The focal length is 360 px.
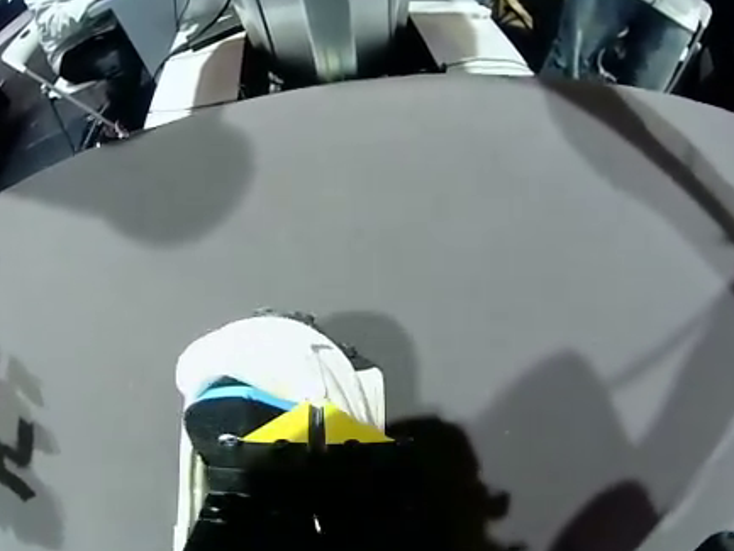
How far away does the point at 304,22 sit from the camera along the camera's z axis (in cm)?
48.7

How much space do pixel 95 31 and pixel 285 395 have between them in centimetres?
137.0

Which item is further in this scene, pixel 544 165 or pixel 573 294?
pixel 544 165

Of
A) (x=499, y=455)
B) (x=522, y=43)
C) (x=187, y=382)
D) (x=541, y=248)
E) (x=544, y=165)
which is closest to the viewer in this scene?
(x=187, y=382)

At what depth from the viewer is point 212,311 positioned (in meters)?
0.227

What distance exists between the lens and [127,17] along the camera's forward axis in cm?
64.4

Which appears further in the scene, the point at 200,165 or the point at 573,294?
the point at 200,165

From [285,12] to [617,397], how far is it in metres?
0.673

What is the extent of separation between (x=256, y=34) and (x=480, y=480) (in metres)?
0.757

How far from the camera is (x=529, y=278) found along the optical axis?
229 mm

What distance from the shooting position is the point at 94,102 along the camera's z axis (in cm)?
101.6

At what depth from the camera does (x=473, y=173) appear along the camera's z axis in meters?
0.260

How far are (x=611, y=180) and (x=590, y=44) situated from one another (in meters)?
0.849

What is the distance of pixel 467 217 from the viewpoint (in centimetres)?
24.7

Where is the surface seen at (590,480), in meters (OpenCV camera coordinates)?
(0.155, 0.136, 0.178)

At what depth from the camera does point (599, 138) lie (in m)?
0.275

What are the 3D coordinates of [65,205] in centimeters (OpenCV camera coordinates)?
(-30.9, -7.3, 26.9)

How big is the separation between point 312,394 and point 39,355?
11.70 inches

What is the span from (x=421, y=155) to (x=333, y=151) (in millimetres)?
69

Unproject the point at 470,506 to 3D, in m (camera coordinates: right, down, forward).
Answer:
(0.066, 0.139, 0.179)

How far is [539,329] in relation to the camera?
0.217 m

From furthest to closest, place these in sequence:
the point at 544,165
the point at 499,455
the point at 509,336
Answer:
1. the point at 544,165
2. the point at 509,336
3. the point at 499,455

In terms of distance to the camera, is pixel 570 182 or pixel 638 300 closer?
pixel 638 300
